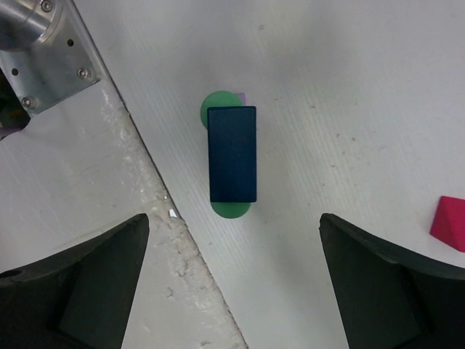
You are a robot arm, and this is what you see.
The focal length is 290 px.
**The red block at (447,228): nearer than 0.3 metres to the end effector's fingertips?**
yes

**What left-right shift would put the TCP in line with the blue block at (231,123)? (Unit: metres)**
left 0.003 metres

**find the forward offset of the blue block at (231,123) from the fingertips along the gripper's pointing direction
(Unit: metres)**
0.054 metres

